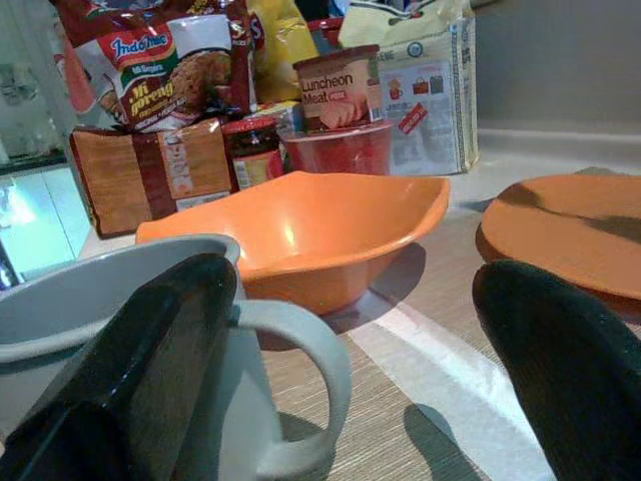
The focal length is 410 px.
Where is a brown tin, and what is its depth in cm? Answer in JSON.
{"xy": [337, 87], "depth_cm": 41.8}
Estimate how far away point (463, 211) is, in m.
0.382
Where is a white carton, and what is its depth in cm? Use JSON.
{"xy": [430, 99], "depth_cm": 48.2}
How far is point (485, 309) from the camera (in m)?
0.094
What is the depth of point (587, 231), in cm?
27.8
